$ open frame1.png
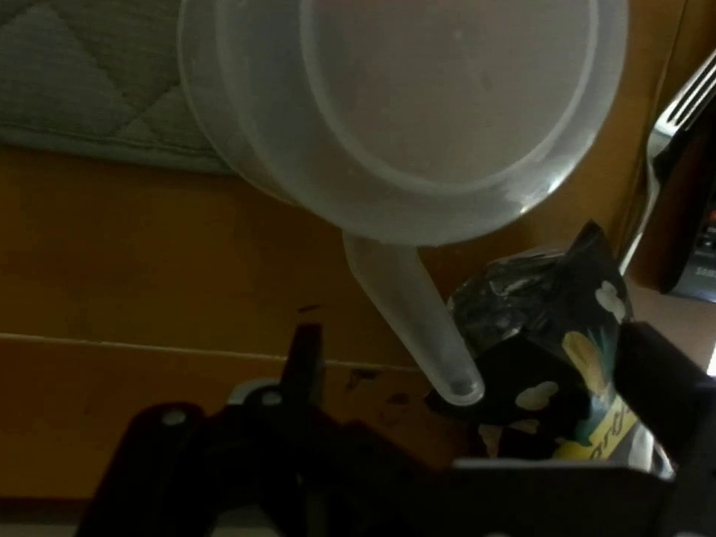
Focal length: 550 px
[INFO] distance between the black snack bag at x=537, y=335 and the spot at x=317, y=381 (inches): 4.0
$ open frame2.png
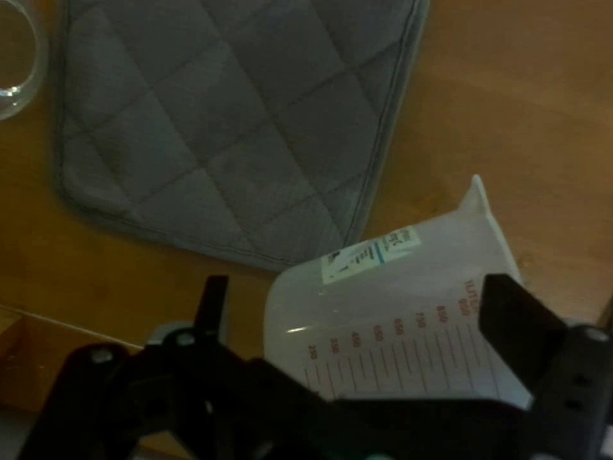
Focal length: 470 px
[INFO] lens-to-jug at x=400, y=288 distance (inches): 8.0
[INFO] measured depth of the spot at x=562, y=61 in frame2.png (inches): 11.0
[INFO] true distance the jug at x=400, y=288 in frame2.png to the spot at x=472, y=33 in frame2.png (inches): 6.5
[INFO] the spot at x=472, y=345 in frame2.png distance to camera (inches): 7.5
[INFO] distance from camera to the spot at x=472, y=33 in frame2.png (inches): 10.9
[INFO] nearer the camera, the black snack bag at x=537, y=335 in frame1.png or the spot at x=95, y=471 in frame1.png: black snack bag at x=537, y=335 in frame1.png
